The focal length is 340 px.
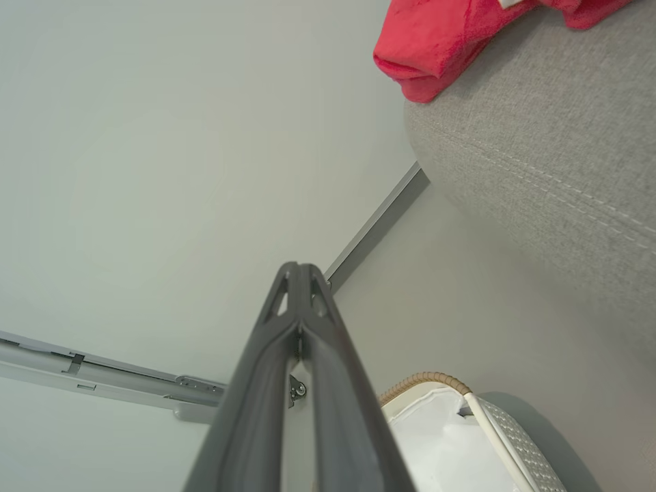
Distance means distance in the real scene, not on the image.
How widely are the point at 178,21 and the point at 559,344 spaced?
2.307 ft

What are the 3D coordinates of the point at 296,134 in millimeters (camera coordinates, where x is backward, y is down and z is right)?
(-617, -207, -59)

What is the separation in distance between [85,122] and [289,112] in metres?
0.343

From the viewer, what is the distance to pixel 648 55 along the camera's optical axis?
0.536ft

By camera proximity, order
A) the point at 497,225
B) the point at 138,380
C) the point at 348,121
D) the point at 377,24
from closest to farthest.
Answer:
the point at 497,225 → the point at 377,24 → the point at 348,121 → the point at 138,380

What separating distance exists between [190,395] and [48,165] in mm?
646

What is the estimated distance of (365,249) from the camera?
860 mm

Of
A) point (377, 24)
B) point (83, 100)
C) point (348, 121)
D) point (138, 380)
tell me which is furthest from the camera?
point (138, 380)

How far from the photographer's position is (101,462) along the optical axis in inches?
22.67

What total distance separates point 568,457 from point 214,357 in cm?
74.4

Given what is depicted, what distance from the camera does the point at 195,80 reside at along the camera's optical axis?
0.523 meters

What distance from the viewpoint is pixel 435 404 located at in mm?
439

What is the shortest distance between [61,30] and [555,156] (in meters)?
0.624

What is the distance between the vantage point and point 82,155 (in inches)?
20.64

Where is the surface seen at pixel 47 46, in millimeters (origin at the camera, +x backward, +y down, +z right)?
(-433, -298, -413)

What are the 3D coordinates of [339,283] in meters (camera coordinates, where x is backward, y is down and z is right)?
(-0.886, 0.100, 0.028)

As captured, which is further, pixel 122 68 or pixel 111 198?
pixel 111 198

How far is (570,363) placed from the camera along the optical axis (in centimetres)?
44.3

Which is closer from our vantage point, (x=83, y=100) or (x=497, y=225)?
(x=497, y=225)

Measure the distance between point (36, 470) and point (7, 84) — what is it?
640 mm

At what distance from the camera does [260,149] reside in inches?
24.12

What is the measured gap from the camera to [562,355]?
1.485 ft

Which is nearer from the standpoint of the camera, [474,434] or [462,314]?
[474,434]
